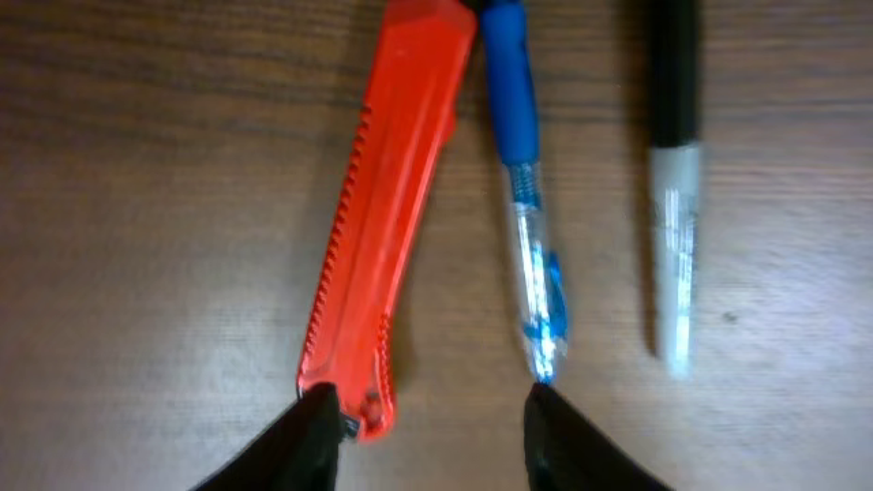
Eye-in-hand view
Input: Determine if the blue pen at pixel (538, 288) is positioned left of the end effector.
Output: No
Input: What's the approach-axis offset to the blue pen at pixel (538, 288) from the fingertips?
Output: 2.1 in
